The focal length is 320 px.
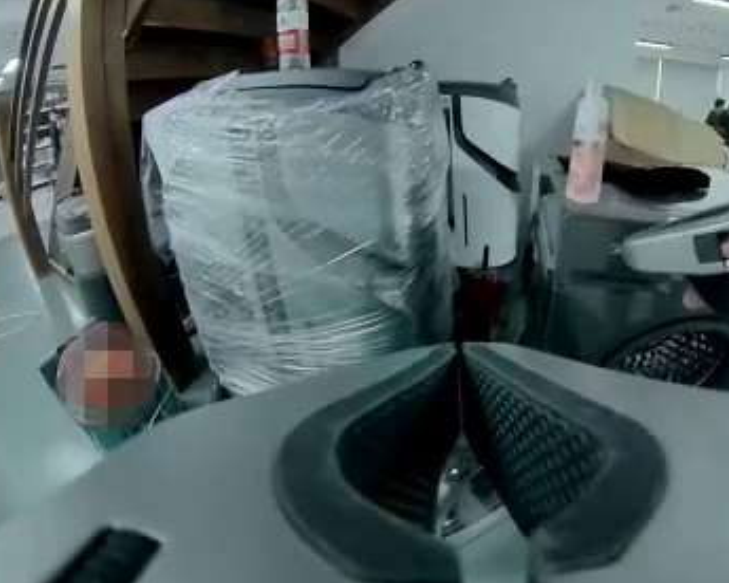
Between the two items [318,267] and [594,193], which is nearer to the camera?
[594,193]

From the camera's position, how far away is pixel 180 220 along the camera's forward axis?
27.75 inches

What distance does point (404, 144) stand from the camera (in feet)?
1.77

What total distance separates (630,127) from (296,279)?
1.24 metres

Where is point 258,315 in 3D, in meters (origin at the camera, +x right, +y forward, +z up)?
(-0.236, 0.751, -0.059)

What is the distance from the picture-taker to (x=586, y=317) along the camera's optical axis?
0.49 metres

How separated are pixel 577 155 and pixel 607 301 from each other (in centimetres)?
26.2

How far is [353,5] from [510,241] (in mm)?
1474

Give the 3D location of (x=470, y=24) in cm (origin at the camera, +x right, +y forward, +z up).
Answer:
(49.1, 120.2, 137.4)

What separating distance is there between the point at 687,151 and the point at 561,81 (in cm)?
81.6

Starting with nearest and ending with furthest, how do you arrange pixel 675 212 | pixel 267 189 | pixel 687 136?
pixel 675 212 < pixel 267 189 < pixel 687 136

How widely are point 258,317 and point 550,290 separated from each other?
0.61 meters

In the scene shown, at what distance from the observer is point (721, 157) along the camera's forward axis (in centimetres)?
68.1

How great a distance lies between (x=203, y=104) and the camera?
1.777ft

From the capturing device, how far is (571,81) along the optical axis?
119.0 cm

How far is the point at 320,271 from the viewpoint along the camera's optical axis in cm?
64.5

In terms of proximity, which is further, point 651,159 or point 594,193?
point 651,159

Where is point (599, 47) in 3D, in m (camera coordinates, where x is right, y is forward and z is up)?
(1.190, 1.023, 1.231)

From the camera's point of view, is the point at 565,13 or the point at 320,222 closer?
the point at 320,222

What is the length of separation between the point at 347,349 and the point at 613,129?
3.762 ft

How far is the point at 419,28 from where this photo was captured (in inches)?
51.60

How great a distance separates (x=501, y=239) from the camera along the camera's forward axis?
4.388 feet

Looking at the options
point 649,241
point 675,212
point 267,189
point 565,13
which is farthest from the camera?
point 565,13
